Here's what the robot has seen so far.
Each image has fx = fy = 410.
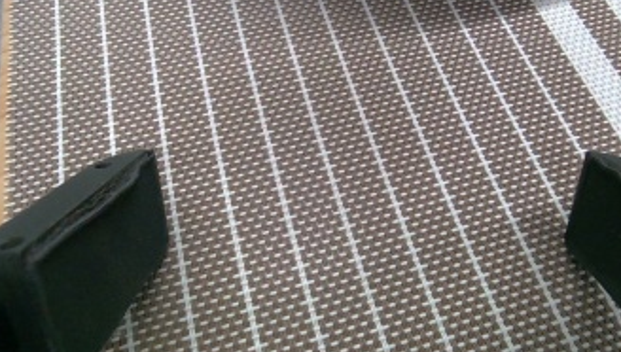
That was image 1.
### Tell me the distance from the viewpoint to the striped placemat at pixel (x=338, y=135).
approximately 106 mm

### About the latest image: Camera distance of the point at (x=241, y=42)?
approximately 119 mm

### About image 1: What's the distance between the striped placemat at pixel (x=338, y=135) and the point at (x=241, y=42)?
approximately 41 mm

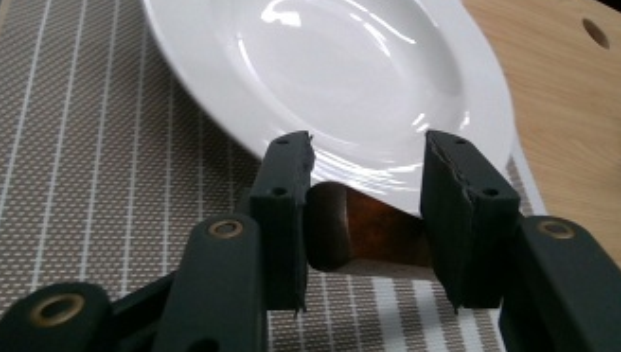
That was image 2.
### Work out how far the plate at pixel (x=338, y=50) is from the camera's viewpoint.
approximately 241 mm

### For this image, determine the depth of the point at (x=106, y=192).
approximately 158 mm

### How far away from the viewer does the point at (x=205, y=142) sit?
approximately 184 mm

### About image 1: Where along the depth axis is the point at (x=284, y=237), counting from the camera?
approximately 96 mm

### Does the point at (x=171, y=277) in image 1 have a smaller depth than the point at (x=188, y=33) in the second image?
yes

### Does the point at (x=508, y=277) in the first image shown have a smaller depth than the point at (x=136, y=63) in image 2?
yes

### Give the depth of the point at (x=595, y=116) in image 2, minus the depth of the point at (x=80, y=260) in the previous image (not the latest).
305 mm

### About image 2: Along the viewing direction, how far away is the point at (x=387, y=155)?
approximately 214 mm

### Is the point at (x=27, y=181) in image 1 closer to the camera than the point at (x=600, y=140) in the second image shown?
yes

